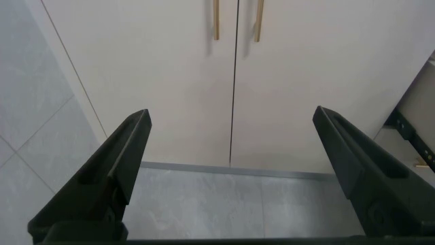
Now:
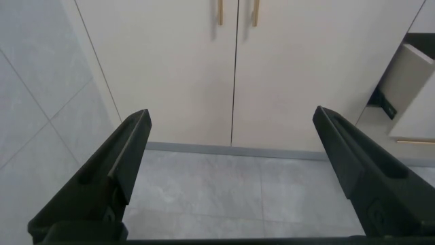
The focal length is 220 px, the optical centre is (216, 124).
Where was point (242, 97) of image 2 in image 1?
[243, 117]
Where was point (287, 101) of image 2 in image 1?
[292, 122]
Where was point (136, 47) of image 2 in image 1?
[121, 63]
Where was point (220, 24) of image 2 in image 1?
[216, 39]
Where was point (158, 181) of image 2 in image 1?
[149, 204]
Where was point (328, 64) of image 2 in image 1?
[341, 82]
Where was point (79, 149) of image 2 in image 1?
[56, 178]
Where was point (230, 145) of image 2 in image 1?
[229, 165]
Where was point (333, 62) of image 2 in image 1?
[347, 80]
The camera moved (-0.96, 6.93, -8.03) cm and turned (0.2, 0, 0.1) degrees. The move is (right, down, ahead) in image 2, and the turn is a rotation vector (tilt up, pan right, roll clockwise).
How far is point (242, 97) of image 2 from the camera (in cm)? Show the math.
Same point in image 1: (243, 117)
Lens distortion: small
Corrected for the turn = (243, 117) rotated by (-0.2, 0, -0.1) degrees = (243, 118)
Parallax in y = 118 - 97 = 21 px
Pixels from centre = 118 - 124 = -6 px
Depth = (focal length * move down - pixels from centre * move ahead) / parallax = (220 * 6.93 - (-6) * (-8.03)) / 21 = (1524.6 - 48.18) / 21 = 1476.42 / 21 = 70.3 cm
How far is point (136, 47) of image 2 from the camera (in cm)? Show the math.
Same point in image 1: (121, 63)
Lens distortion: small
Corrected for the turn = (121, 63) rotated by (-0.2, 0, -0.1) degrees = (121, 64)
Parallax in y = 64 - 47 = 17 px
Pixels from centre = 64 - 124 = -60 px
Depth = (focal length * move down - pixels from centre * move ahead) / parallax = (220 * 6.93 - (-60) * (-8.03)) / 17 = (1524.6 - 481.8) / 17 = 1042.8 / 17 = 61.3 cm
